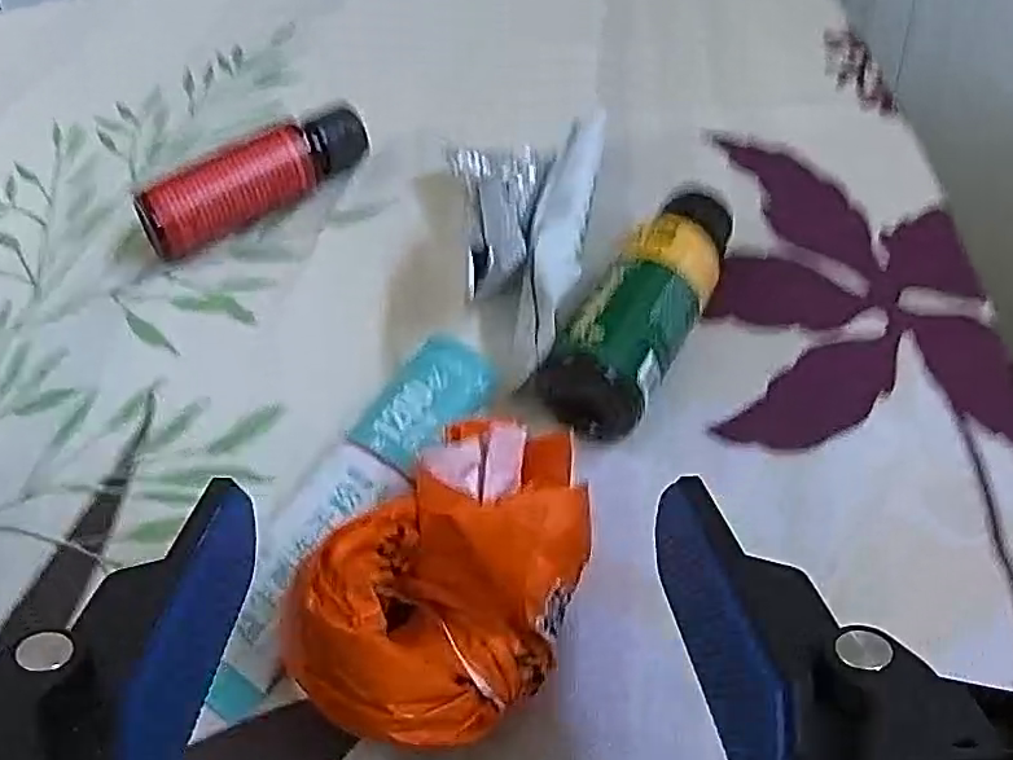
Q1. If the crumpled silver wrapper were turned to face toward the red bottle at column 248, row 181, which way would it face in the image, left or right?
A1. left

Q2. If the gripper were directly over the red bottle at column 248, row 181 but should be over the green bottle at column 630, row 315, which way should it shift to correct the error, left or right?
A2. right

